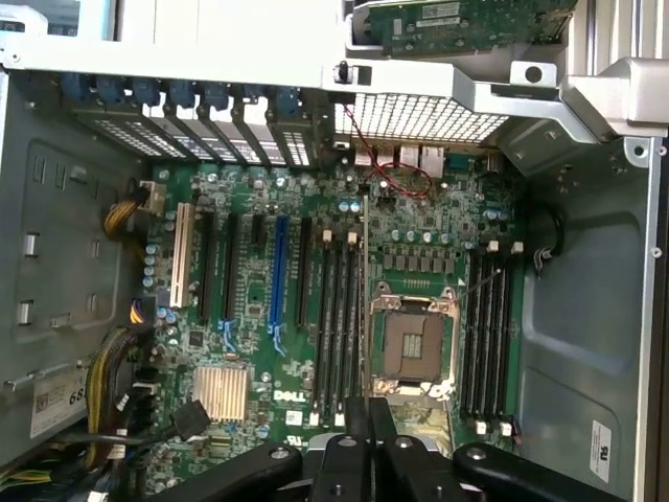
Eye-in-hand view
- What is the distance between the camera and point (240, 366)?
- 34.7 centimetres
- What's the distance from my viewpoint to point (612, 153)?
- 22.3 centimetres
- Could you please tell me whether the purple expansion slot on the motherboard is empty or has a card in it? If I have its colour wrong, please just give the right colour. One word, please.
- Blue
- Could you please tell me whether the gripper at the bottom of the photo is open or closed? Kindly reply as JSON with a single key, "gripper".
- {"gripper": "closed"}
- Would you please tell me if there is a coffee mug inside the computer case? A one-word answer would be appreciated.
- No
